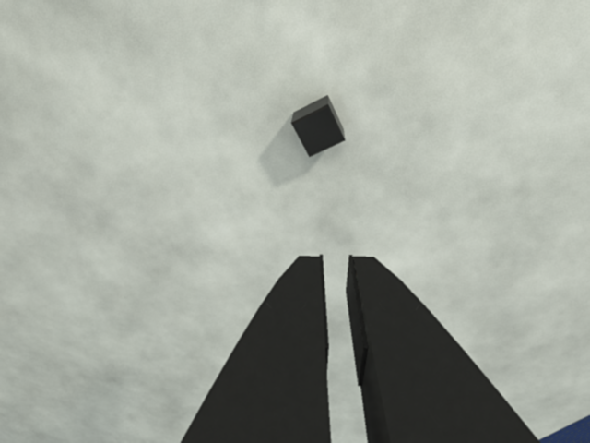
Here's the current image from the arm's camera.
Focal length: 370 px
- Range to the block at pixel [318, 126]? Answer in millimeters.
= 231
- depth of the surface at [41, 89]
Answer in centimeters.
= 25.5
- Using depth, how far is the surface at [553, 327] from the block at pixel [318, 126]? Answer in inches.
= 11.5
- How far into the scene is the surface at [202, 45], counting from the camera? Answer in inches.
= 9.2
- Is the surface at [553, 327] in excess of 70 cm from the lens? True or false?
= false
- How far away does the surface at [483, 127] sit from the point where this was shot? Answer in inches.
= 9.8
